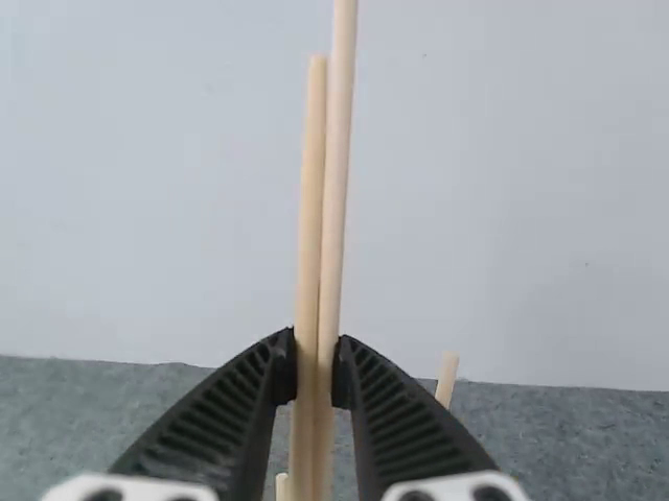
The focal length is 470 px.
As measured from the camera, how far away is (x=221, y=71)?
0.343m

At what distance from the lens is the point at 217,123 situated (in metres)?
0.364

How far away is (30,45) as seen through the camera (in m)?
0.352

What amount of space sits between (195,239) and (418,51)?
247 mm

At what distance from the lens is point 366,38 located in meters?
0.316

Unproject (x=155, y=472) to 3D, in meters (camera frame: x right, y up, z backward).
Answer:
(-0.031, -0.036, -0.078)

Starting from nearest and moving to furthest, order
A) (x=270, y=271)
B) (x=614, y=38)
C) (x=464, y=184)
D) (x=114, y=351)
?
(x=614, y=38)
(x=464, y=184)
(x=270, y=271)
(x=114, y=351)

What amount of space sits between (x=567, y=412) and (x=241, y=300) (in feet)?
1.003

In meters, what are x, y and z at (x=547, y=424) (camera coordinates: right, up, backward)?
(0.168, -0.144, -0.392)

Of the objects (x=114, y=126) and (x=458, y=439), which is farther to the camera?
(x=114, y=126)

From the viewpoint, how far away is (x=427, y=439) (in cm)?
8.7

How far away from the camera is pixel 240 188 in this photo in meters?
0.392

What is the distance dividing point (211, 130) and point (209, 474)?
32.8cm

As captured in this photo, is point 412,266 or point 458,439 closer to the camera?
point 458,439

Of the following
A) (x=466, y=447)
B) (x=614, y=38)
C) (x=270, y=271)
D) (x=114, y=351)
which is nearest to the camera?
(x=466, y=447)

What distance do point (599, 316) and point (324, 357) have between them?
13.95 inches

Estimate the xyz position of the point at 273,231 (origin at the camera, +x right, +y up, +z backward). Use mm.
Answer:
(-62, 17, -408)

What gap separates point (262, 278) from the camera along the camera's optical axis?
1.434 feet

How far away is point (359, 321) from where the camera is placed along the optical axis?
1.461 ft

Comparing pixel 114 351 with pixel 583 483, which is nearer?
pixel 583 483

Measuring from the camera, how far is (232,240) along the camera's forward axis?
42.0cm

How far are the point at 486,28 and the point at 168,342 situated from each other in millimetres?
419

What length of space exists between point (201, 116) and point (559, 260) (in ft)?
1.000
